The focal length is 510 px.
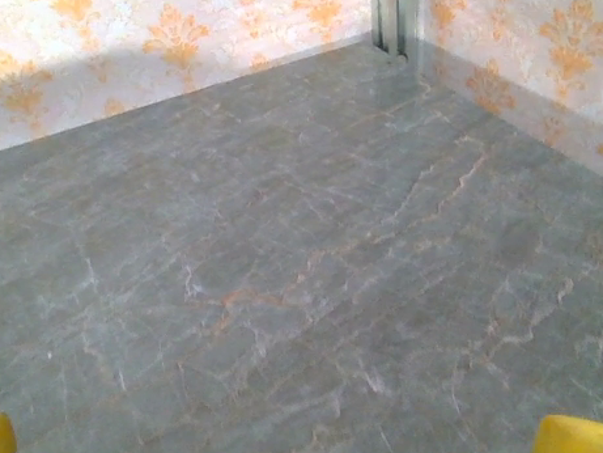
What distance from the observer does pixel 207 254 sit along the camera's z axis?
271 millimetres

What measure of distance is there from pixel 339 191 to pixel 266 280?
0.079m

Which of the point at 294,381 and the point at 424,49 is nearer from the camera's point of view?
the point at 294,381

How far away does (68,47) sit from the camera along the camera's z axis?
42.4 centimetres

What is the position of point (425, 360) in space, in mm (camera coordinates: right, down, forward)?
(49, 53, 203)

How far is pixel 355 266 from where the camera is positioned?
0.822ft

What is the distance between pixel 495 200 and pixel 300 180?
111 mm

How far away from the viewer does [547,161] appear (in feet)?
0.982

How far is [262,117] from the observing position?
15.36 inches

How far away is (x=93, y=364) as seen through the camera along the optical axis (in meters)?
0.221

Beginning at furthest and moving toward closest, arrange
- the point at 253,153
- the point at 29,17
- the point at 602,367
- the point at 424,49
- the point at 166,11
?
the point at 424,49 → the point at 166,11 → the point at 29,17 → the point at 253,153 → the point at 602,367

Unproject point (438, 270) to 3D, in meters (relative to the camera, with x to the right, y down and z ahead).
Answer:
(0.064, 0.021, 0.241)

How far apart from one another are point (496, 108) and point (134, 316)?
345mm

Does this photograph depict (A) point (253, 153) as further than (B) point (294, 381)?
Yes

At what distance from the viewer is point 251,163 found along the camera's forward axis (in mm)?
339

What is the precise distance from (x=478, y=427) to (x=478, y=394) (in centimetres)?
1.3

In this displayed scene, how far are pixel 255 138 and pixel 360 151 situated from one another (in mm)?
79

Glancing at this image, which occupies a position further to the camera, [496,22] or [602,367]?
[496,22]

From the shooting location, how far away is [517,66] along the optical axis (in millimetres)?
403

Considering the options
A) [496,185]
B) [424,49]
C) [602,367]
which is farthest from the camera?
[424,49]

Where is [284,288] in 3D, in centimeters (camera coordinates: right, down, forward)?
(-0.8, 3.0, 24.4)

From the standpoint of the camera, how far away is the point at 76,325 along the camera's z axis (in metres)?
0.241

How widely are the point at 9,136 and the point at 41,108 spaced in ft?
0.126
